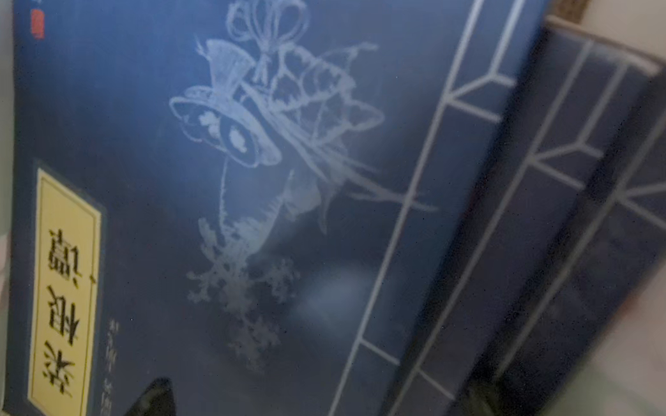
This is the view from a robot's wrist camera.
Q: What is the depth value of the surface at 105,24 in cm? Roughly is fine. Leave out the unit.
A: 10
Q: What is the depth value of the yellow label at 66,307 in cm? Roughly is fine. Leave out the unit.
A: 15
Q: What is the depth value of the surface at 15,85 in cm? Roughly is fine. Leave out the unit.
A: 12
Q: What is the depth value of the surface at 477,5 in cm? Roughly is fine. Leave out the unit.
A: 7
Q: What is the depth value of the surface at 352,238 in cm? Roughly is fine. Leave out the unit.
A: 9
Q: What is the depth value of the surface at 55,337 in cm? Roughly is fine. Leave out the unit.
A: 16
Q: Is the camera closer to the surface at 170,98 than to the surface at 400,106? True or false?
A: False
